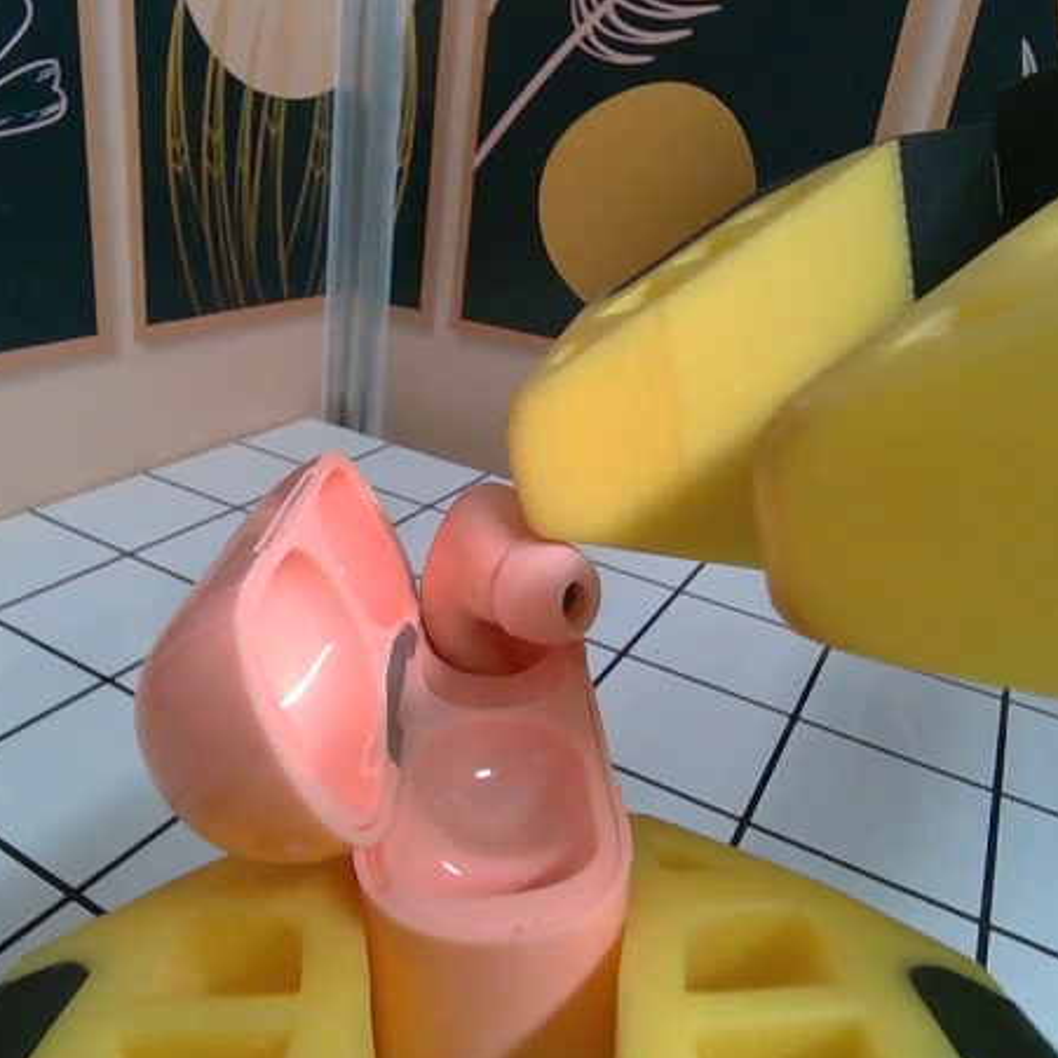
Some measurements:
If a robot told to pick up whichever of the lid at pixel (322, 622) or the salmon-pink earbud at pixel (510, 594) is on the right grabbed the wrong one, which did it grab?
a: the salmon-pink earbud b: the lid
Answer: b
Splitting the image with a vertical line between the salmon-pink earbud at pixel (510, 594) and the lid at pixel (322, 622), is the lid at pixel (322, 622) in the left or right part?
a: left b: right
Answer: a
